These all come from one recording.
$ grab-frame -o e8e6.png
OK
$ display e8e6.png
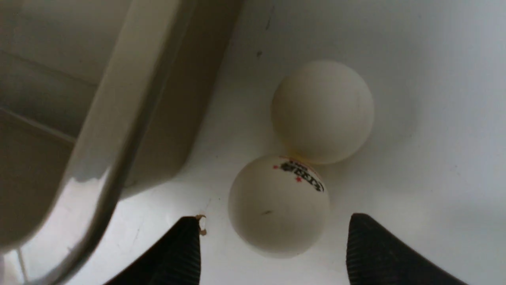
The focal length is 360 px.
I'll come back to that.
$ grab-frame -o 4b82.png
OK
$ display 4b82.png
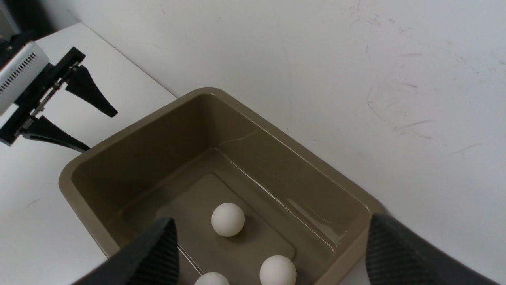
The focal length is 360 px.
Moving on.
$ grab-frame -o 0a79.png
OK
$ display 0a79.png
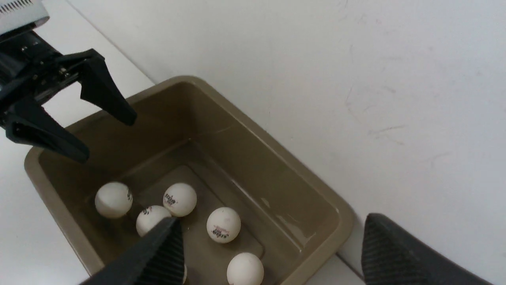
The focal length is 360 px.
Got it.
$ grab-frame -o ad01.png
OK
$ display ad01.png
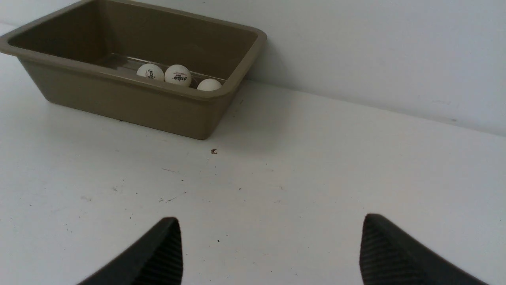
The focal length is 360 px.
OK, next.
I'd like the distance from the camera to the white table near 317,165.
Depth: 46.8 cm.
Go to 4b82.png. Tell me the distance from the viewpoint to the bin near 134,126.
That's 44.0 cm.
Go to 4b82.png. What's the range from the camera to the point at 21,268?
43.2 cm or so.
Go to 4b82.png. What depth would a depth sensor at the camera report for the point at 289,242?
Close to 43.8 cm.
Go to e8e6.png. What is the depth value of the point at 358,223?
It's 10.7 cm away.
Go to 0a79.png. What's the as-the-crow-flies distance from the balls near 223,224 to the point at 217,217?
1.2 cm
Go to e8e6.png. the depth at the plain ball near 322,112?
Roughly 13.1 cm.
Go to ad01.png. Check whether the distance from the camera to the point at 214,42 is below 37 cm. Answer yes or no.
no
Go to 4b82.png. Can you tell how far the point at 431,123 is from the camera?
The camera is 27.5 cm from the point at 431,123.
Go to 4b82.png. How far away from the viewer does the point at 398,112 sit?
Around 29.0 cm.
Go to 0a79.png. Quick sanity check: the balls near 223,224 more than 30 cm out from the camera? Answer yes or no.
yes
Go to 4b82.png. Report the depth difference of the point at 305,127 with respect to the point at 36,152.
Approximately -15.5 cm.
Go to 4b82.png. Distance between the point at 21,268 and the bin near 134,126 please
~21.6 cm
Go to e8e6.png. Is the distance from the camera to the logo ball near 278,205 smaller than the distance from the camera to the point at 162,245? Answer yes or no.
no
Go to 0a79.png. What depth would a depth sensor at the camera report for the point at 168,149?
I'd say 51.7 cm.
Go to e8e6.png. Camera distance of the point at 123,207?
18.7 cm, roughly.
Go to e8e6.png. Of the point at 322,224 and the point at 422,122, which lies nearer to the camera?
The point at 322,224 is nearer the lens.
